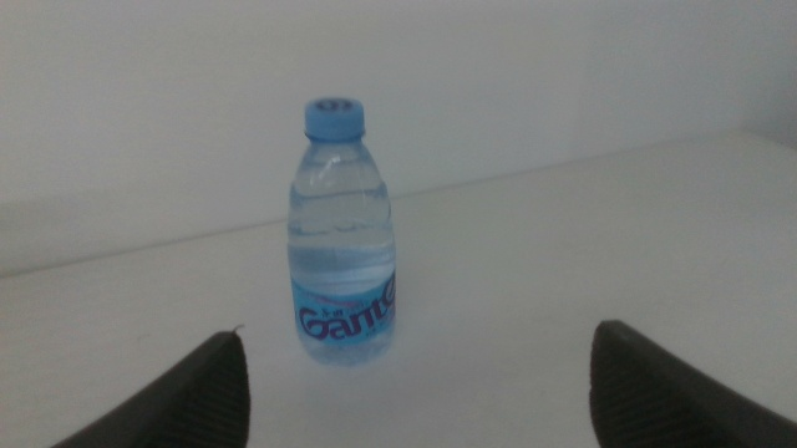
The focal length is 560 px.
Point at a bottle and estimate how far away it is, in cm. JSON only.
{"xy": [341, 247], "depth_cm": 30.7}
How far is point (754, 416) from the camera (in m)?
0.078
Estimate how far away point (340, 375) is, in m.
0.352
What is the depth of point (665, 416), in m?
0.088
